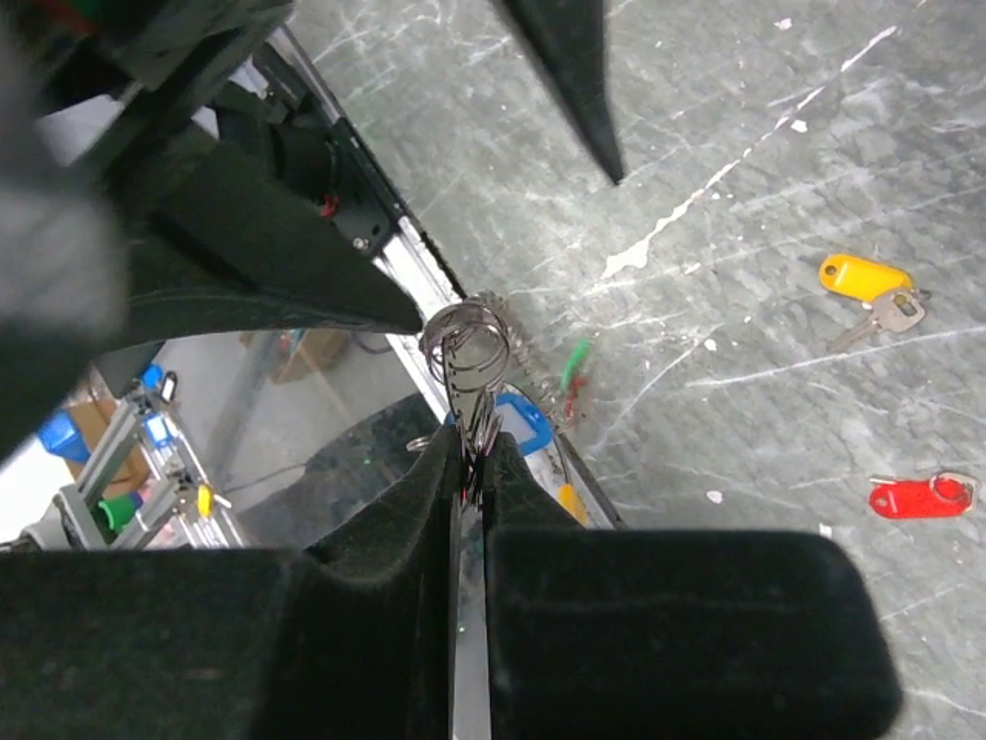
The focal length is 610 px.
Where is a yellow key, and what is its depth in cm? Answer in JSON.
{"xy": [851, 276], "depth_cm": 35.4}
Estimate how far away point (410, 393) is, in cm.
56.2
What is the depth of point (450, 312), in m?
0.174
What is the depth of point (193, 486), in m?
0.792
